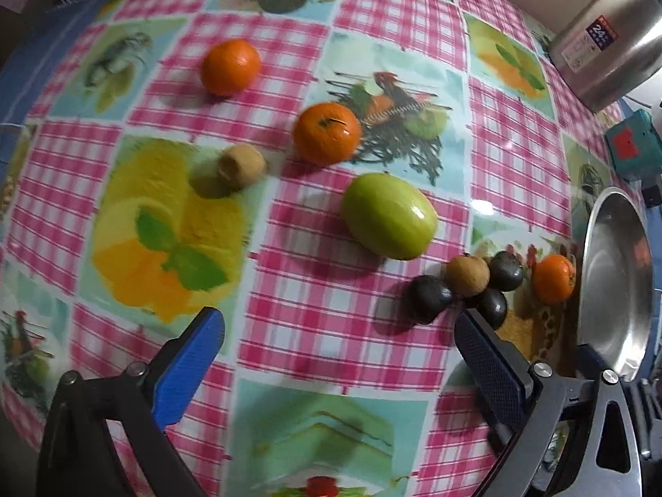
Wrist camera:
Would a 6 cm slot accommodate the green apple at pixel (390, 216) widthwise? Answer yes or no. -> yes
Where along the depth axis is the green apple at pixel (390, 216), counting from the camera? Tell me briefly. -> Depth: 12.6 cm.
